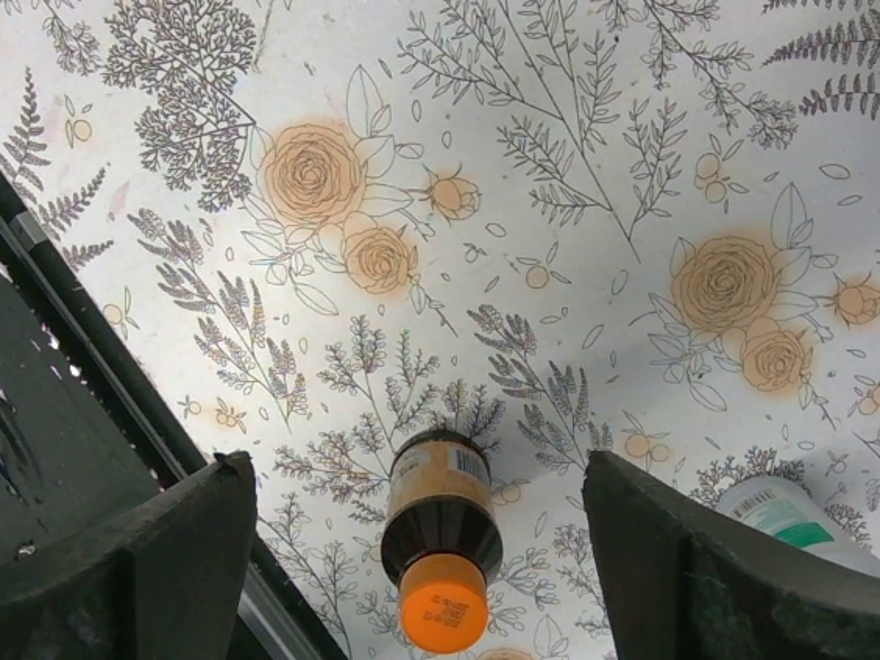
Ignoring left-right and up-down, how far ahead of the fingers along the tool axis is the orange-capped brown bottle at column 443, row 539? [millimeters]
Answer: 24 millimeters
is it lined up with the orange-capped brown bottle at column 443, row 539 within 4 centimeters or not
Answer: nope
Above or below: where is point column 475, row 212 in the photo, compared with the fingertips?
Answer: above
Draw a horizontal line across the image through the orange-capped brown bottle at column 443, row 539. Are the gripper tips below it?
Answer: nope
